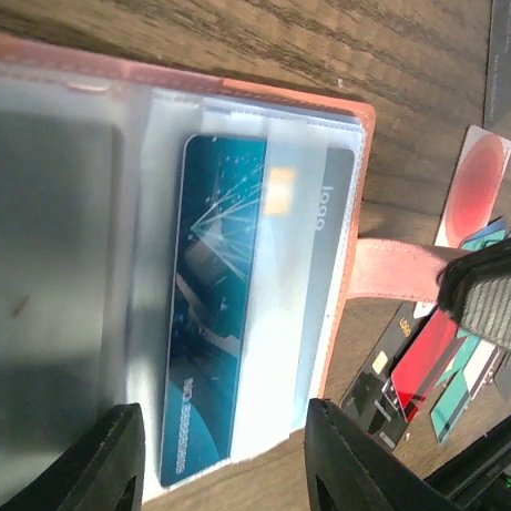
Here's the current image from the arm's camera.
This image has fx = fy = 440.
Q: Knock the teal card near (214, 287) into the grey card near (326, 239): which way does the grey card near (326, 239) go on camera, right or left?
(A) left (B) right
A: (B) right
Q: If this photo were mirrored left-to-right, would the teal card near (214, 287) then appear to the left of the grey card near (326, 239)?
(A) yes (B) no
A: (B) no
